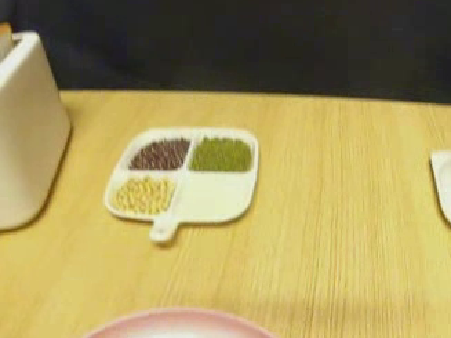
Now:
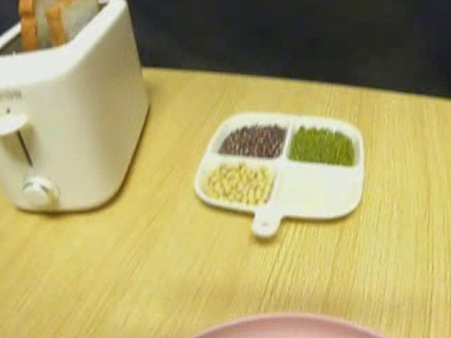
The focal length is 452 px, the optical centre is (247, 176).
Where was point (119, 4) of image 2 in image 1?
[32, 39]
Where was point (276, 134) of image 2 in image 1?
[181, 147]
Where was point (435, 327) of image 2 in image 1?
[317, 317]
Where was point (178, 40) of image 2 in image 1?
[105, 59]
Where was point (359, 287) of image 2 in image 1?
[247, 283]
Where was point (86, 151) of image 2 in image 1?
[8, 177]
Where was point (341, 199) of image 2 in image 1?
[234, 203]
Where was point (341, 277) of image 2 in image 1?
[232, 275]
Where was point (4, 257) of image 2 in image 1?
out of view
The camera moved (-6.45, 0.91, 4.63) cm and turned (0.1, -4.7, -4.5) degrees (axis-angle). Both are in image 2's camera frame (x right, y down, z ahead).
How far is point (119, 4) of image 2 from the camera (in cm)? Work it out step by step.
Match in image 1: (32, 39)
Lens distortion: too large to triangulate
Depth by eye ≈ 44.0 cm
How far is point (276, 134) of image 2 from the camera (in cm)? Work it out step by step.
Match in image 1: (181, 147)
Lens distortion: too large to triangulate
Depth by eye ≈ 50.2 cm
